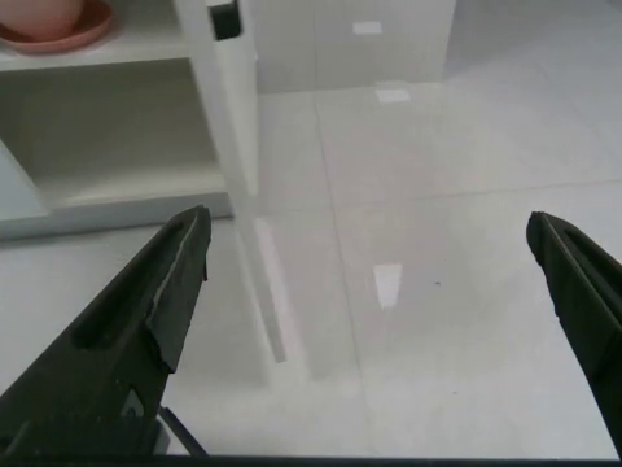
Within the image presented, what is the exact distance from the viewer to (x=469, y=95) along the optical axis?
1.207 meters

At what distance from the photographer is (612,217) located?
35.18 inches

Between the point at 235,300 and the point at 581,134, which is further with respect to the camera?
the point at 581,134

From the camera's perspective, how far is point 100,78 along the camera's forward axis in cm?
115.2

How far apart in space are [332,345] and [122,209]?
0.546 m

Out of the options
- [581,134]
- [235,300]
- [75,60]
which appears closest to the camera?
[75,60]

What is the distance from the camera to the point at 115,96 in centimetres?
108.9

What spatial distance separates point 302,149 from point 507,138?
0.541m

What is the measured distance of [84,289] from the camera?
2.923 feet

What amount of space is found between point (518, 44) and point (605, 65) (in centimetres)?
27.4

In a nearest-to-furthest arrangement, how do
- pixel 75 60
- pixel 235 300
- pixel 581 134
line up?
1. pixel 75 60
2. pixel 235 300
3. pixel 581 134

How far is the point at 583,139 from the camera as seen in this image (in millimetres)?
1058

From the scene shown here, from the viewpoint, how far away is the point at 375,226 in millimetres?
928

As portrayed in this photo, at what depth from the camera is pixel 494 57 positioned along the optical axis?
4.352 ft

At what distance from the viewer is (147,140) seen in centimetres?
97.6

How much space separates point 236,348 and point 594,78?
1285 millimetres

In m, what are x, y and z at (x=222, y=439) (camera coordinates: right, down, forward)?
(-0.140, 0.328, 0.683)

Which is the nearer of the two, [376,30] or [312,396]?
[312,396]

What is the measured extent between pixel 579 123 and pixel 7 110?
1.476 metres

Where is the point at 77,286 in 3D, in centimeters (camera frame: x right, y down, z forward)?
(-47.6, 10.8, 89.9)

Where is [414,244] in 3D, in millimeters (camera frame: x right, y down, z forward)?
(221, 25, 889)

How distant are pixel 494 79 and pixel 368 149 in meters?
0.507
